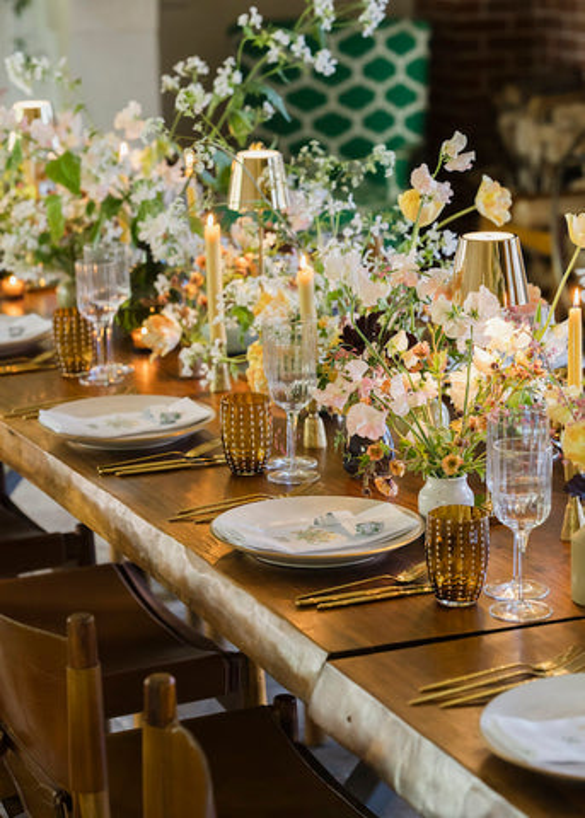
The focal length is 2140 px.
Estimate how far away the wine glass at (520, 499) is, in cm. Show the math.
Edge pixels: (520, 411), (517, 599)
True span ≈ 21.4 cm
Span in the image = sqrt((520 - 517)^2 + (599 - 411)^2) = 188 px
Distance from the camera = focal length * true span / span in the image = 2140 * 21.4 / 188 = 243.6 cm
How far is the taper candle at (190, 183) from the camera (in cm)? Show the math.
Edge pixels: (188, 150), (191, 208)
True span ≈ 10.0 cm
Span in the image = sqrt((191 - 188)^2 + (208 - 150)^2) = 58 px
Distance from the camera = focal length * true span / span in the image = 2140 * 10.0 / 58 = 369.0 cm
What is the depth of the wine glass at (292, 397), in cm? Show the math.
Edge pixels: (289, 323), (291, 485)
True span ≈ 21.6 cm
Span in the image = sqrt((291 - 289)^2 + (485 - 323)^2) = 162 px
Distance from the camera = focal length * true span / span in the image = 2140 * 21.6 / 162 = 285.3 cm
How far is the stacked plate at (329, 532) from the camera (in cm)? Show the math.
Edge pixels: (211, 530), (423, 530)
True span ≈ 26.1 cm
Span in the image = 423 - 211 = 212 px
Distance from the camera = focal length * true span / span in the image = 2140 * 26.1 / 212 = 263.5 cm
